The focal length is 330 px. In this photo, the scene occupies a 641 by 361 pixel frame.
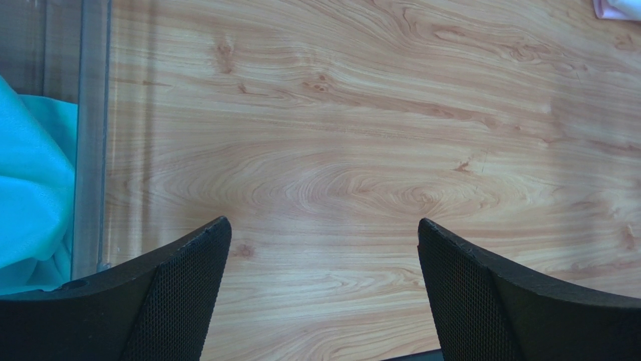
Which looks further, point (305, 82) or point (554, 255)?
point (554, 255)

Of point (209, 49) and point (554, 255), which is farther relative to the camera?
point (554, 255)

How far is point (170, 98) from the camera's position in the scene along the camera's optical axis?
0.862 feet

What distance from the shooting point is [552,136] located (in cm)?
44.6

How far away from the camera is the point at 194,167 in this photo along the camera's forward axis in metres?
0.268

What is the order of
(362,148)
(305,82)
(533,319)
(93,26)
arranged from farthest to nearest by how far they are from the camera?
1. (362,148)
2. (305,82)
3. (93,26)
4. (533,319)

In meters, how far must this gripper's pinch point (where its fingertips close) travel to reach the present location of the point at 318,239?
0.162

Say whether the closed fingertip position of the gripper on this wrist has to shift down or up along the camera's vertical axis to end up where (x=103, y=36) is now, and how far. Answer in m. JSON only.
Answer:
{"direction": "up", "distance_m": 0.096}

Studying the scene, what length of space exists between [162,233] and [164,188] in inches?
1.43

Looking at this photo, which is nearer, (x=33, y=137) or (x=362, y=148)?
(x=33, y=137)

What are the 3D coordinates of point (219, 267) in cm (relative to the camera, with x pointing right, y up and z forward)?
(-4.3, -3.4, 13.3)

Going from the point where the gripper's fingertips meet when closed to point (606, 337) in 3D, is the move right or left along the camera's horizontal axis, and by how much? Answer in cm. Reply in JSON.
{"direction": "right", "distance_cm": 4.5}

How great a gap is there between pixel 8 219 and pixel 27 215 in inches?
0.53

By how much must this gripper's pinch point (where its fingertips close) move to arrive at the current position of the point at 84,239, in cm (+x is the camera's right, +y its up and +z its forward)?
(-12.2, -0.9, 1.5)

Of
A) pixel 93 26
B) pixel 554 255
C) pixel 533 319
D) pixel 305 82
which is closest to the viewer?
pixel 533 319

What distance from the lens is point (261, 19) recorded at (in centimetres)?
29.5

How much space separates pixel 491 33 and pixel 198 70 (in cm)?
35.9

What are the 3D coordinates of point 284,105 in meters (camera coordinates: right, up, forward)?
(-0.038, 0.072, 0.300)

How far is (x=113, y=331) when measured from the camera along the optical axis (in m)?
0.067

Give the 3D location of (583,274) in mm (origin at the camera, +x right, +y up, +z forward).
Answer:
(370, -129, 460)

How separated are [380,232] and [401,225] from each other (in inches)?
1.05

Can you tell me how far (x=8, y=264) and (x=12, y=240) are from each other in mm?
17

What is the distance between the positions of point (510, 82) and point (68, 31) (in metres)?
0.467

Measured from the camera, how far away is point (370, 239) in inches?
12.94

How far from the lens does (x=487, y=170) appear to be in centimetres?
39.6

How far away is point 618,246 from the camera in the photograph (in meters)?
0.495

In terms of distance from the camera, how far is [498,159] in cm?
40.3
